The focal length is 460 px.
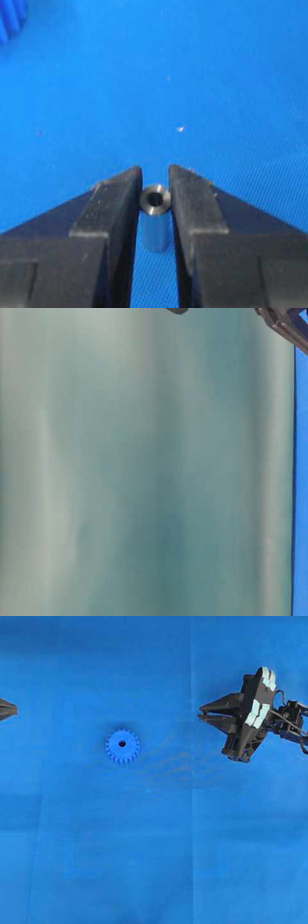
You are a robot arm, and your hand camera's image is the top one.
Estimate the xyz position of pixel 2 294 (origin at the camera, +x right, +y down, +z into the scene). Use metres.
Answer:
(-0.027, 0.025, 0.080)

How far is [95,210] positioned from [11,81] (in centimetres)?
15.4

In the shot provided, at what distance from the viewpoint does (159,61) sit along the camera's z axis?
0.837 ft

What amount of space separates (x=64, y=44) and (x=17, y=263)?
192 mm

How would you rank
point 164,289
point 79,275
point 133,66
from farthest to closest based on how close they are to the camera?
point 133,66 > point 164,289 > point 79,275

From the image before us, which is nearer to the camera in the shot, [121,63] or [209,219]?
[209,219]

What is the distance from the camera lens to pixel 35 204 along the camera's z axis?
0.210 meters

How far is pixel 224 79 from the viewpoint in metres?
0.251

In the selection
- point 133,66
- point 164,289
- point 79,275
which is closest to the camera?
point 79,275

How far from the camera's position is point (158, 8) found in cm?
27.5

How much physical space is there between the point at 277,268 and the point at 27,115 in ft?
0.589

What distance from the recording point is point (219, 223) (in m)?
0.102

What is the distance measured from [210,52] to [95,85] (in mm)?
68

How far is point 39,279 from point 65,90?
173 millimetres

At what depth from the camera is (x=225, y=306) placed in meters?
0.075

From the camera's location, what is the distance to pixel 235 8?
0.910 ft

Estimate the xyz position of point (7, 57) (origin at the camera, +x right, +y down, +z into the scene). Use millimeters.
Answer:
(-80, -53, 251)

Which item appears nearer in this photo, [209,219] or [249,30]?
[209,219]

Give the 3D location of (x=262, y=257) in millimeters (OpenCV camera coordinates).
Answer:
(20, 20, 86)

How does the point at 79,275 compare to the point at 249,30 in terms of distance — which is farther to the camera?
the point at 249,30

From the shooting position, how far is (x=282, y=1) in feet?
0.926

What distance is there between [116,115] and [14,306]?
0.164 m

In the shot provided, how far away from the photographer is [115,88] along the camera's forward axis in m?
0.245
